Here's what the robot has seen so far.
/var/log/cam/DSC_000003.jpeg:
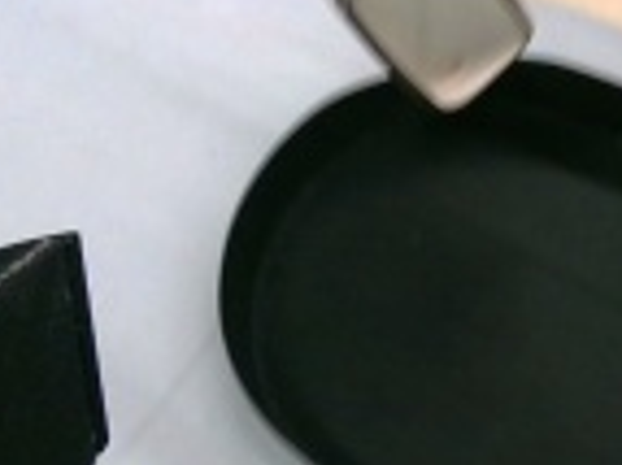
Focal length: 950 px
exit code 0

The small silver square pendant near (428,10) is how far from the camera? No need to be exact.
10 inches.
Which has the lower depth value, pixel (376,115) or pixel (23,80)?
Pixel (376,115).
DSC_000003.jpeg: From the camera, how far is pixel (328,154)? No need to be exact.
13 inches.
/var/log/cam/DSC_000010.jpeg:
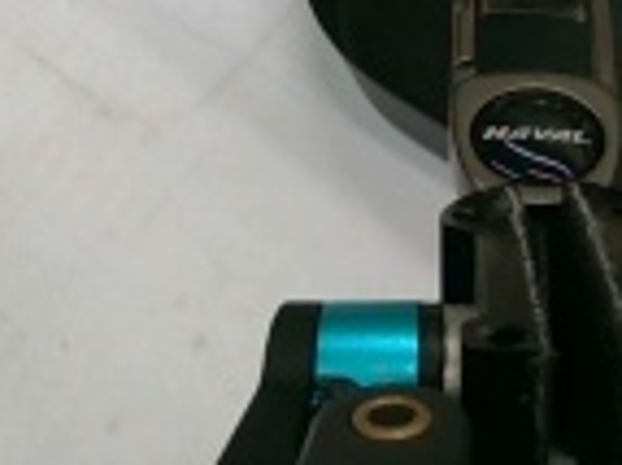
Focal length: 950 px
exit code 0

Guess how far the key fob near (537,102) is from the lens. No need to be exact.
6 inches.
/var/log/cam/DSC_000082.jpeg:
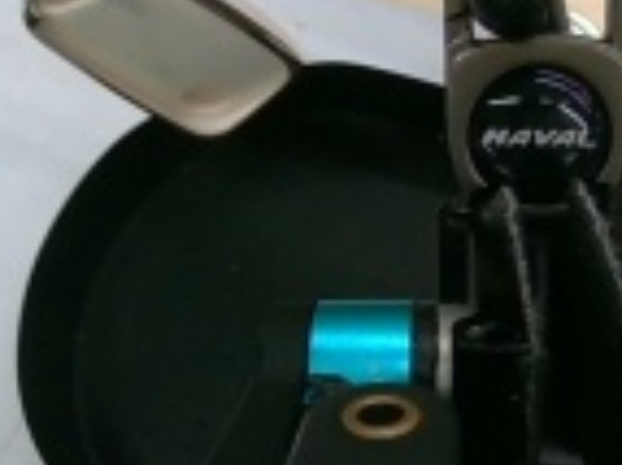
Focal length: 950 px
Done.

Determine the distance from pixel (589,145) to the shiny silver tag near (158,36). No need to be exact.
6 inches.
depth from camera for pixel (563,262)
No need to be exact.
4 inches.
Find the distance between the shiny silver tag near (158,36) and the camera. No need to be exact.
10 inches.
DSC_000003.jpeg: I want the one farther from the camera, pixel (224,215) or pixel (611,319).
Pixel (224,215).
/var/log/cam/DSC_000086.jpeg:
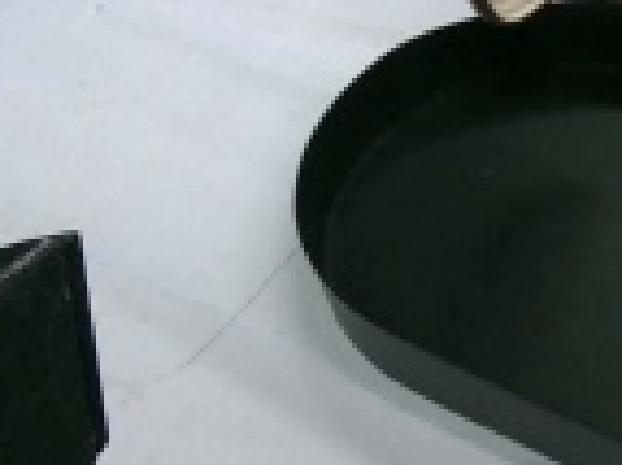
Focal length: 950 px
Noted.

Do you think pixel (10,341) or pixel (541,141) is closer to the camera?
Pixel (10,341).
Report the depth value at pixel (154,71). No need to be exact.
16 inches.
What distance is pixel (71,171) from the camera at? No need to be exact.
15 inches.
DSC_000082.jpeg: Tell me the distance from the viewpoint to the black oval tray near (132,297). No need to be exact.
13 inches.
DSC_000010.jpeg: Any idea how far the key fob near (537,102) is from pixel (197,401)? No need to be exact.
6 inches.
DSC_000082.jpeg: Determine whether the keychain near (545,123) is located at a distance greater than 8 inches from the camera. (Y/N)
N.
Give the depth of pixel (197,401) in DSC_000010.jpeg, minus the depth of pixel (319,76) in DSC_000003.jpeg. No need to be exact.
-4 inches.
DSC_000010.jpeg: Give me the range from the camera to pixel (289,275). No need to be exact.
11 inches.
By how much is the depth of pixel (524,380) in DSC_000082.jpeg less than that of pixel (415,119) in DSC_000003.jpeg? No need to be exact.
10 inches.
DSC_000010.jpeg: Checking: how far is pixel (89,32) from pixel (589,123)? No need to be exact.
9 inches.
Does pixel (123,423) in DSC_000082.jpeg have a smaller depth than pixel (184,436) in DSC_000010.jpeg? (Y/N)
N.
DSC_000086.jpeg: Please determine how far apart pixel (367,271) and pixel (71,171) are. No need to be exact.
6 inches.
